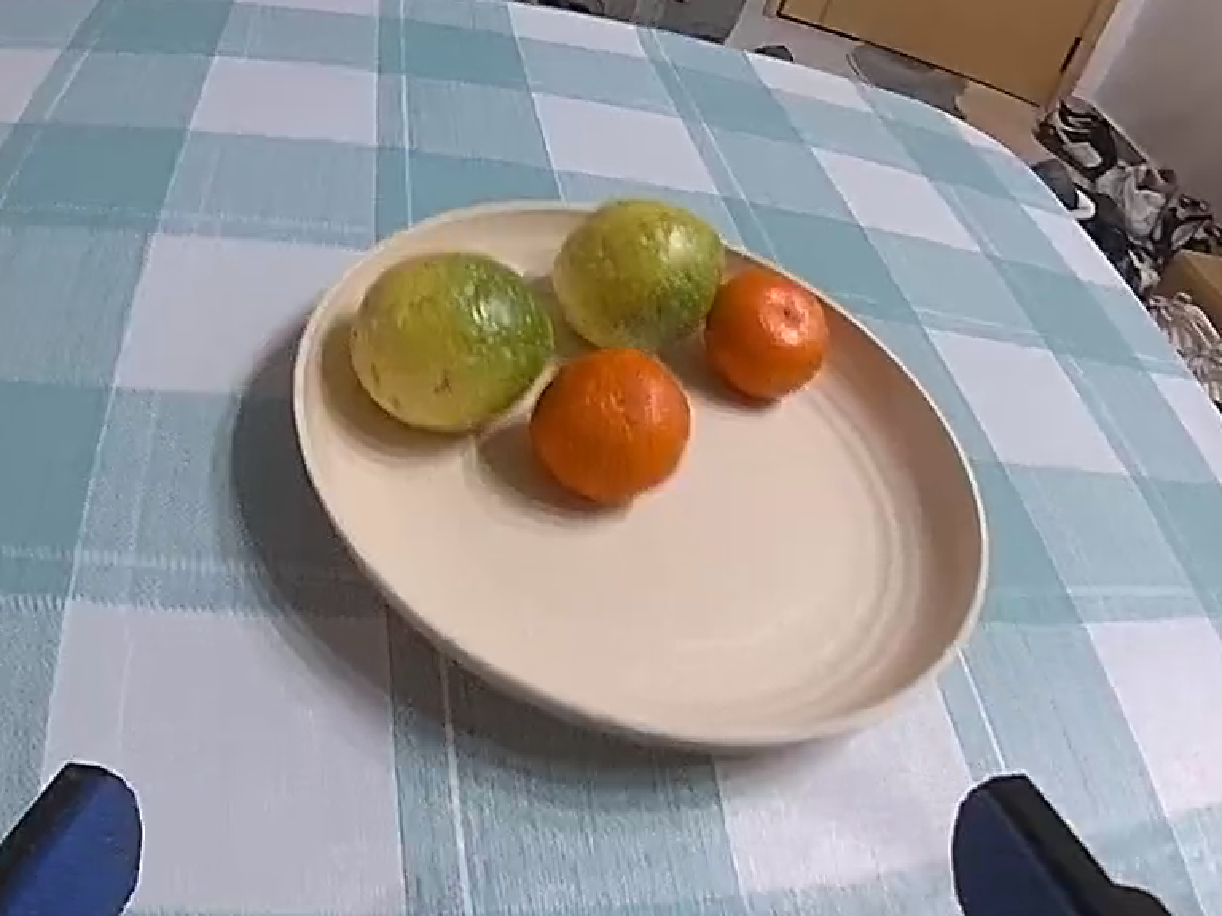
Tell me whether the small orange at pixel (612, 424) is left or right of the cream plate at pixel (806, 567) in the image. left
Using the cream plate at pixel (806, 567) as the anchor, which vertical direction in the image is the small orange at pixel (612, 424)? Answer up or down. up
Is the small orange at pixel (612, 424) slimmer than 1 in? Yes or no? no
